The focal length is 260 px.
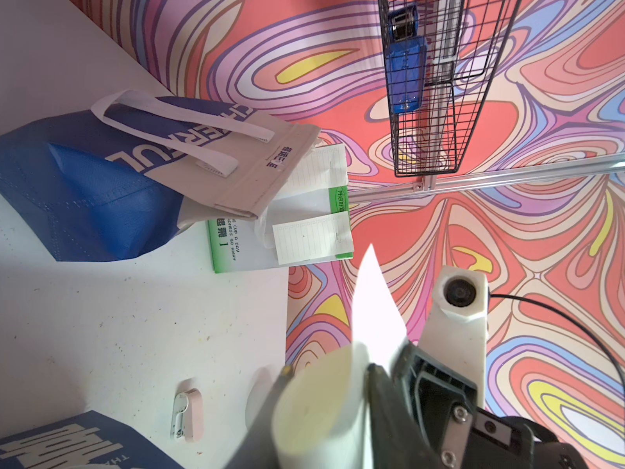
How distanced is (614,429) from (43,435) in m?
0.94

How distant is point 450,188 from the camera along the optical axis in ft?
2.47

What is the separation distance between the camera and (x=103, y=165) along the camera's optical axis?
21.8 cm

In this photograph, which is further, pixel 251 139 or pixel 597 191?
pixel 597 191

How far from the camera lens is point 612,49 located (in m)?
0.39

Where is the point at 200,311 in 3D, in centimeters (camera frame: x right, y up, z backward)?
(-19.9, -13.0, -49.0)

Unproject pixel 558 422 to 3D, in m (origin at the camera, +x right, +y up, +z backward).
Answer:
(0.544, -0.388, -0.545)

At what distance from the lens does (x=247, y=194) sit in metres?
0.21

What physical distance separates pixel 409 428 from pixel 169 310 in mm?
448

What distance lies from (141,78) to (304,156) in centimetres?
32.7

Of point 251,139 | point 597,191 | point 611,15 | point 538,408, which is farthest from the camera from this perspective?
point 597,191

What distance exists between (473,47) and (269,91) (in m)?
0.35

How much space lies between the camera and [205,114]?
0.30m

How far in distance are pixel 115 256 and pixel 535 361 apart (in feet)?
2.71

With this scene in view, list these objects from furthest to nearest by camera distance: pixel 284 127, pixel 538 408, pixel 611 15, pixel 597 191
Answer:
1. pixel 597 191
2. pixel 538 408
3. pixel 611 15
4. pixel 284 127

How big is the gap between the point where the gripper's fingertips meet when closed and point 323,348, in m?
0.74

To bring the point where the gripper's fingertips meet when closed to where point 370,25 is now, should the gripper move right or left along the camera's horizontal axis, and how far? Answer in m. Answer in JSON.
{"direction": "right", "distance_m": 0.080}

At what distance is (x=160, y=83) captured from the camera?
0.47m

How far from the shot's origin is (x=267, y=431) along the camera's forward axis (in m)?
0.07

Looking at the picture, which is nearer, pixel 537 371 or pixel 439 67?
pixel 439 67

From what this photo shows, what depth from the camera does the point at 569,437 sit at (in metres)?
0.53

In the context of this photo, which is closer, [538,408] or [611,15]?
[611,15]

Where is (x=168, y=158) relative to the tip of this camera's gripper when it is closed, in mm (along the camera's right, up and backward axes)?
(-125, 108, -129)

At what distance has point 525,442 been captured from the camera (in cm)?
14.0

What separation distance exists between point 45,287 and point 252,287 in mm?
377

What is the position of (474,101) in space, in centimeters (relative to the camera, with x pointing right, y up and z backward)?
(31.5, 24.2, -48.3)

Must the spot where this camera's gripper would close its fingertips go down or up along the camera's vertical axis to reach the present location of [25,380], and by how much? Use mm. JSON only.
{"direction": "down", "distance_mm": 85}
